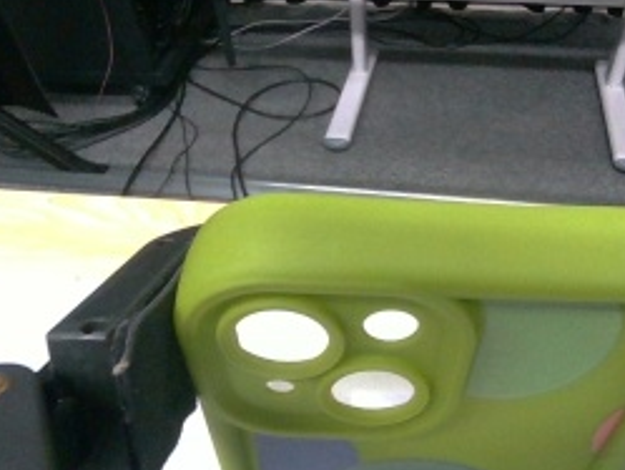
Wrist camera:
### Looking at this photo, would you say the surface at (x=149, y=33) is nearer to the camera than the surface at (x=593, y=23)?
yes

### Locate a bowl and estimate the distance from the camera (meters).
I can't find the bowl in this picture.

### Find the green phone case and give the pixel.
(x=448, y=353)

